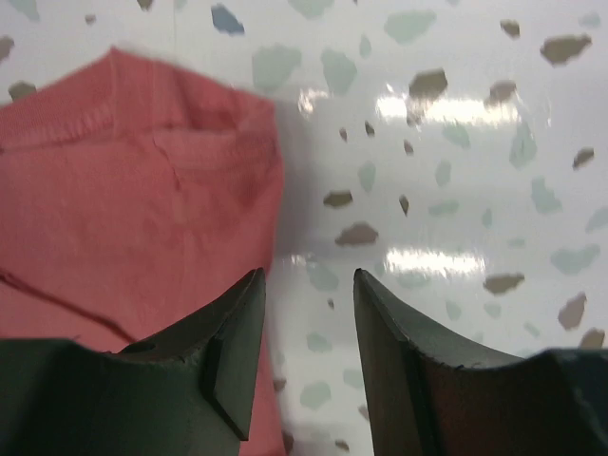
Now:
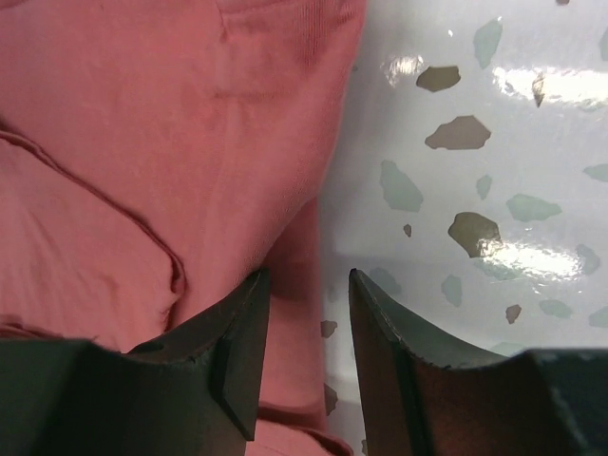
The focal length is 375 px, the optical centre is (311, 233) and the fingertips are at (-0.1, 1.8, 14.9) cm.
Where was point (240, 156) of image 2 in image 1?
[198, 270]
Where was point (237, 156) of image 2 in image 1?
[195, 270]
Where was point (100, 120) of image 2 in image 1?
[68, 248]
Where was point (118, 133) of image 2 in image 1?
[86, 257]
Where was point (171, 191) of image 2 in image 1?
[139, 299]
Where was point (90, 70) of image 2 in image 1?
[57, 209]
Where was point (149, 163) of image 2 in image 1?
[117, 279]
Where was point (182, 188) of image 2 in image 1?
[149, 296]
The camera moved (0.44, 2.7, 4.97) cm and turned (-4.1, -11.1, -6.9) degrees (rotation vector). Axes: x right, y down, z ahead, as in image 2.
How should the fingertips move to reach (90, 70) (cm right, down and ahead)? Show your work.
Same point in image 1: (57, 209)
Lens distortion: small
With the camera's turn undone = (57, 209) rotated by (4.1, 11.1, 6.9) degrees = (155, 162)
Shift in y = 162 - 70 = 92 px
Pixels from centre = 162 - 233 = -71 px
Depth = (focal length * move down - pixels from centre * move ahead) / shift = (375 * 2.7 - (-71) * 4.97) / 92 = (1012.5 - (-352.87)) / 92 = 1365.37 / 92 = 14.8 cm
Right of the camera ~ -8.9 cm
Down from the camera ~ -6.5 cm
From the fingertips = (right, down, depth) - fingertips = (-8.9, -6.5, 14.8) - (-0.1, 1.8, 14.9) = (-8.8, -8.3, -0.1) cm
If I closed now, would that point be between the fingertips? no
